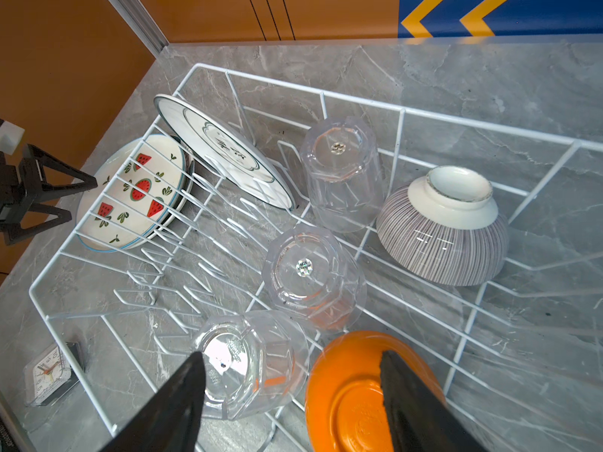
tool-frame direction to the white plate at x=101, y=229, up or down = down
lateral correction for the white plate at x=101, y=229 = left: 30.2 centimeters
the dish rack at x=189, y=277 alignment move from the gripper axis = left: 14.3 centimeters / down: 14.5 centimeters
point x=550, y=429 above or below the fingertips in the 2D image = below
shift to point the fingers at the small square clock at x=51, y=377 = left: 32.6 centimeters / down: 24.9 centimeters
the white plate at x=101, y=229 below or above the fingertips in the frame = above
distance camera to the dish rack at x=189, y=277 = 36.2 centimeters
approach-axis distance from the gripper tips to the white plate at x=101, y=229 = 29.8 centimeters
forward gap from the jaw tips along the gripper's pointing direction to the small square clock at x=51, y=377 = 15.9 centimeters
